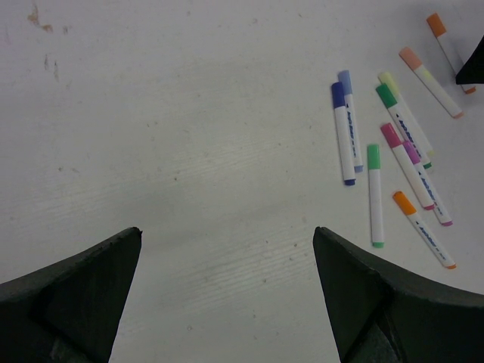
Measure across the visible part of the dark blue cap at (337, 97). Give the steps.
Real span ~ 2.9 cm
Edge pixels: (336, 83), (339, 106)
Apparent span = sqrt((339 - 336)**2 + (106 - 83)**2) = 23 px
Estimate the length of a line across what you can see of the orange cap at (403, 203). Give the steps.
Real span ~ 3.4 cm
Edge pixels: (395, 192), (412, 214)
Apparent span = sqrt((412 - 395)**2 + (214 - 192)**2) = 28 px
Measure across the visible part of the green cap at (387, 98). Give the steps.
Real span ~ 3.0 cm
Edge pixels: (380, 85), (392, 106)
Apparent span = sqrt((392 - 380)**2 + (106 - 85)**2) = 24 px
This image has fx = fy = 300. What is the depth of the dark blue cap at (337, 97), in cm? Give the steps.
Distance from the camera = focal length * real span / apparent span = 300 * 2.9 / 23 = 37.8 cm
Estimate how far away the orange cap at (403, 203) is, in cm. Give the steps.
Distance from the camera = focal length * real span / apparent span = 300 * 3.4 / 28 = 36.4 cm
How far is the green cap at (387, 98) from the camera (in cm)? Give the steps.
Distance from the camera = focal length * real span / apparent span = 300 * 3.0 / 24 = 37.5 cm
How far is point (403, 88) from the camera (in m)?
0.384
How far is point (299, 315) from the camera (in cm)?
31.4
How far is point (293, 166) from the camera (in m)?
0.328
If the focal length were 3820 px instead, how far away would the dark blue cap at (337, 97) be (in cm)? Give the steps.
Distance from the camera = focal length * real span / apparent span = 3820 * 2.9 / 23 = 481.7 cm
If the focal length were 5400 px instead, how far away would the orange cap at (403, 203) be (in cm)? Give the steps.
Distance from the camera = focal length * real span / apparent span = 5400 * 3.4 / 28 = 655.7 cm
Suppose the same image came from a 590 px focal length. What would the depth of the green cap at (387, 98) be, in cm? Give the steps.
Distance from the camera = focal length * real span / apparent span = 590 * 3.0 / 24 = 73.8 cm
